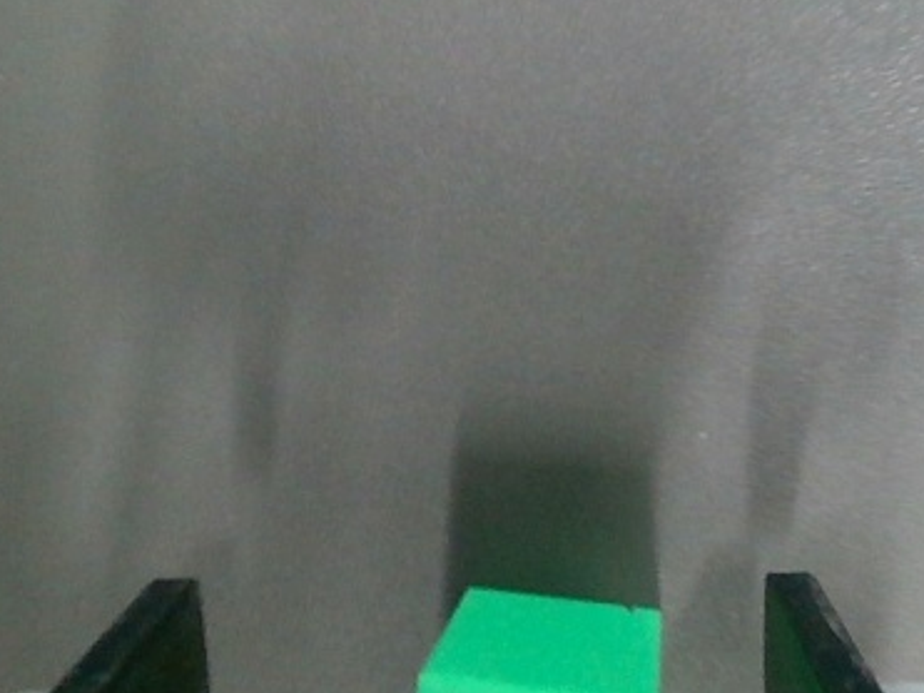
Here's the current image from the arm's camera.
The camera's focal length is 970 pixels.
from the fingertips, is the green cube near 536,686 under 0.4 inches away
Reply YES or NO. NO
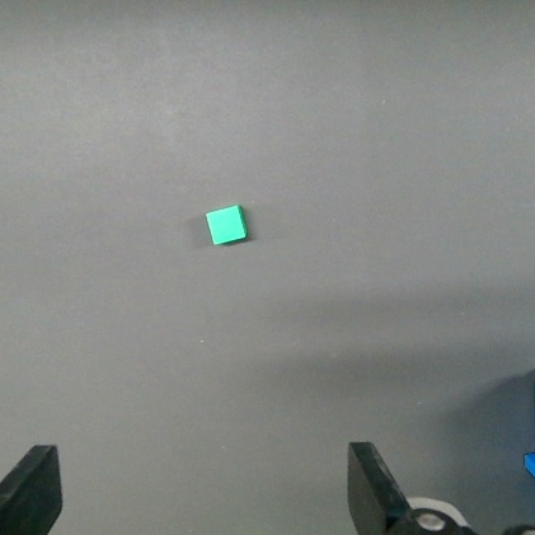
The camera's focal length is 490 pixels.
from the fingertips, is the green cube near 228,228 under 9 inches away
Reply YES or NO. NO
